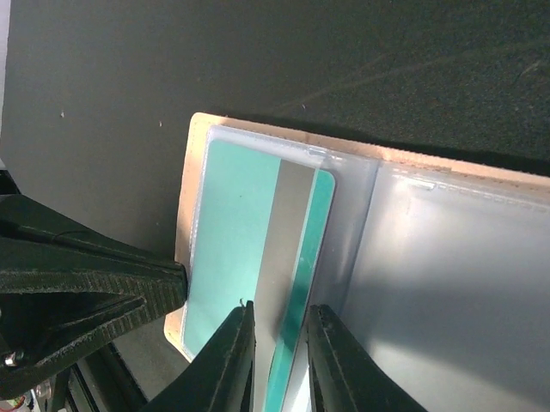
(1) Estimate the real-world distance between the spot at column 517, row 203 and the spot at column 475, row 322. In cm, please. Digits only.
Solution: 2.7
(2) Estimate the real-world distance between the spot at column 462, row 153 and the spot at column 523, row 166. In cm, please. Digits only.
Solution: 1.2
(3) Estimate the real-world distance between the spot at column 327, row 271 and the spot at column 97, row 387. In cm, please. Digits only.
Solution: 20.7
(4) What's the depth to the spot at column 517, row 203 in cm? Digits only.
Solution: 6.7
(5) Depth estimate for the spot at column 327, row 271, please. In cm, please. Digits only.
Solution: 9.3
(6) How far does the spot at column 475, row 322 lie from the point of view of this shot in cm? Digits only.
Solution: 7.3
